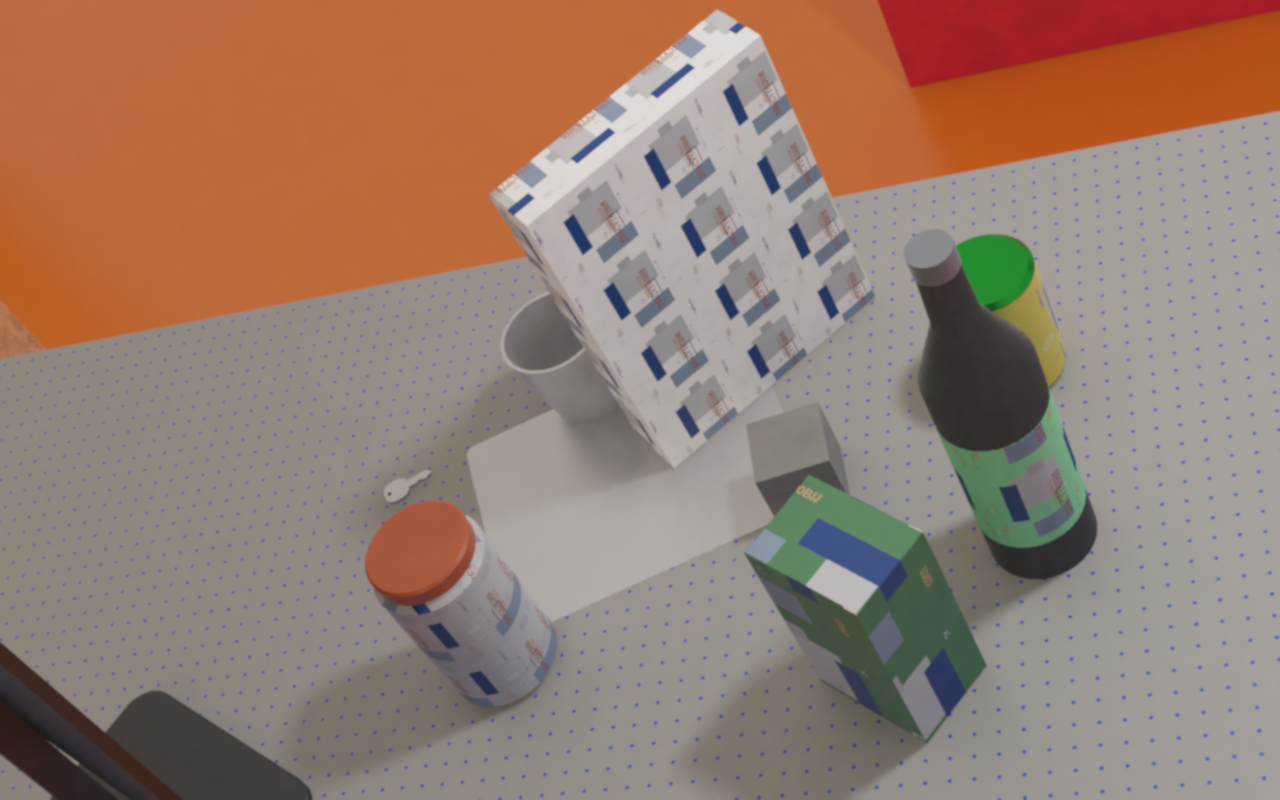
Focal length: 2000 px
Depth ordering question: the key at x=403, y=487 in front of the box at x=868, y=606 relative to the camera? -> Nope
Which has the larger depth value, the surface at x=239, y=227 or the surface at x=815, y=341? -> surface at x=239, y=227
How much distance separates the camera from the cup at x=551, y=346? Measure in metres. Round it. -> 1.6
Of the surface at x=1176, y=127 and the surface at x=562, y=272, which lies nearer to the camera? -> surface at x=562, y=272
how far is it the surface at x=706, y=349 to the key at x=403, y=487
Measure in metres. Round it. -> 0.3
How far are the box at x=868, y=606 and the cup at x=551, y=346 from each other? Measure in metres. Round it. -> 0.5
Let me know the depth of the surface at x=1059, y=508. Measure in metres. Round it. -> 1.3
